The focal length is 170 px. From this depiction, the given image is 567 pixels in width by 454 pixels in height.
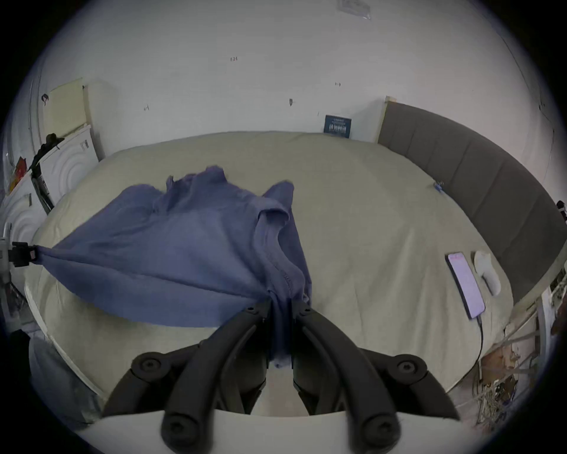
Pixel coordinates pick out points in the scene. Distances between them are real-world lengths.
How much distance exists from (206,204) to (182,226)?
0.232 ft

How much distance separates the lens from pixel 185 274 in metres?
0.184

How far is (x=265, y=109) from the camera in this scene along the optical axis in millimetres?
828

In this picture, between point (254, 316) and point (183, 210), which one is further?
point (183, 210)

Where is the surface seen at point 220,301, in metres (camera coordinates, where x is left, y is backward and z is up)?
(0.067, -0.158, -0.078)

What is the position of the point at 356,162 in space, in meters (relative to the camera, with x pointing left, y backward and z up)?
(-0.263, -0.540, 0.235)

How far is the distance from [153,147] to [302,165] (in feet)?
3.000

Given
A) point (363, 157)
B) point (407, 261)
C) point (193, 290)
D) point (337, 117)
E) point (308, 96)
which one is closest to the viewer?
point (193, 290)

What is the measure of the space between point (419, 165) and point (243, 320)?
32.93 inches

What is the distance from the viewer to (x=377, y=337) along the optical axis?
165mm

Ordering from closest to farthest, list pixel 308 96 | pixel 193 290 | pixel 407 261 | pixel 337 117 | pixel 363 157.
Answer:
1. pixel 193 290
2. pixel 407 261
3. pixel 363 157
4. pixel 308 96
5. pixel 337 117

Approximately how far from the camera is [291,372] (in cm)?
14.0

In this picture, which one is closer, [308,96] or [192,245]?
[192,245]

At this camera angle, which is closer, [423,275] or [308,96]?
[423,275]

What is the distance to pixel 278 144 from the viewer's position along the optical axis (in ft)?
2.120

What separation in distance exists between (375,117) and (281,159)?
2.821 ft

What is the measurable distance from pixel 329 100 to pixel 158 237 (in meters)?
1.072

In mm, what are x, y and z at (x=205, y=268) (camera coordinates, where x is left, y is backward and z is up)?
(95, -186, -50)

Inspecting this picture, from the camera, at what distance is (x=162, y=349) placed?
13.6 centimetres

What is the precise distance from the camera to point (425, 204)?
36.5 cm

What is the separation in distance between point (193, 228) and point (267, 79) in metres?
0.958

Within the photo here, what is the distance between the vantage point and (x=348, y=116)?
0.860 meters

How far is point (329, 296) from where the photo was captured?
209 mm
